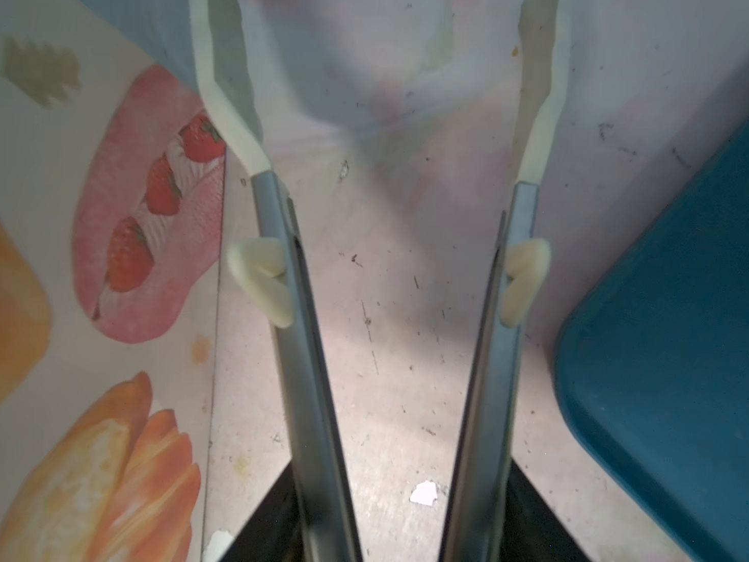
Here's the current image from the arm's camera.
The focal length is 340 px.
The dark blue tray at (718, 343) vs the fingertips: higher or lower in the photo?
higher
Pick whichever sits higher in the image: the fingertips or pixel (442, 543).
the fingertips
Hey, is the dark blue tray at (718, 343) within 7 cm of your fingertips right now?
no
